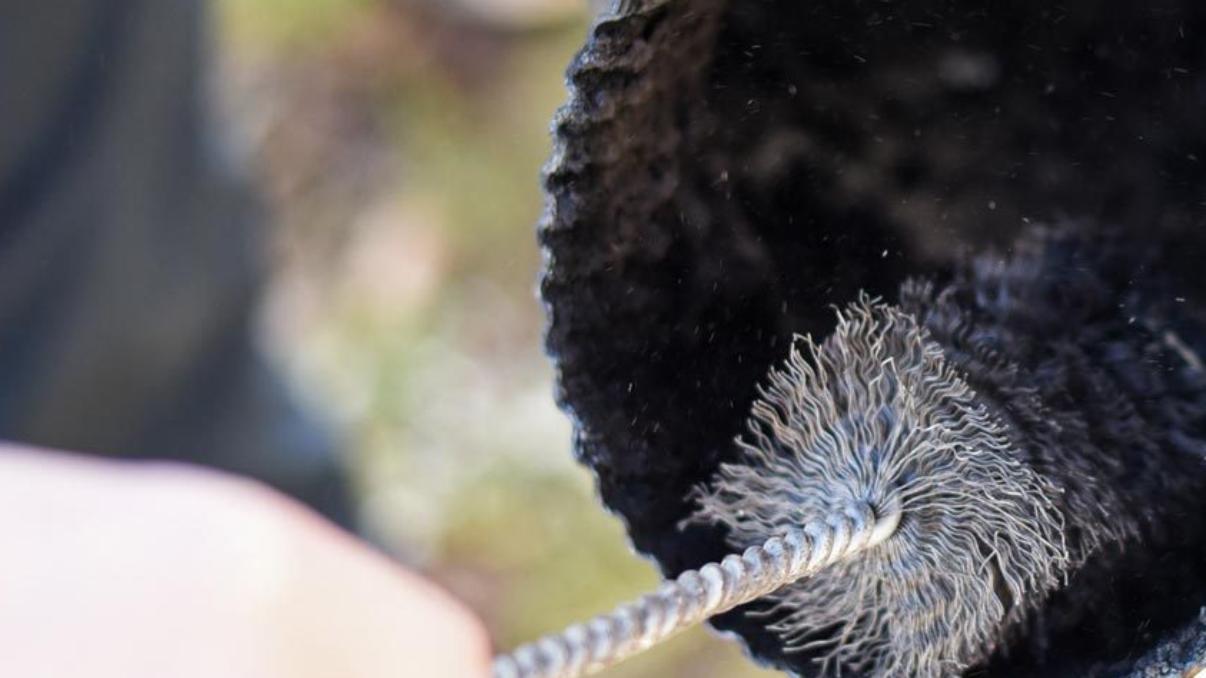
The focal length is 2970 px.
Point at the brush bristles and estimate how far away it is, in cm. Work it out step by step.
Position in the image: (912, 474)
Edge pixels: (826, 341), (963, 671)
Apparent span = sqrt((963 - 826)^2 + (671 - 341)^2) = 357 px
Physical span ≈ 5.4 cm
Distance = focal length * physical span / apparent span = 2970 * 5.4 / 357 = 44.9 cm
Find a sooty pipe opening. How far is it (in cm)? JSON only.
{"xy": [937, 169], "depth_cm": 46.6}
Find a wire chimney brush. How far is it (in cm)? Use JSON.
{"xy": [943, 471], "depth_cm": 44.8}
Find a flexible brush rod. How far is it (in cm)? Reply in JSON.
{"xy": [680, 604], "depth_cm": 41.2}
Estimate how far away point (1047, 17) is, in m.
0.459
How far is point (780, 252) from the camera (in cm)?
45.6
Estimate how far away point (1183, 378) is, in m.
0.467
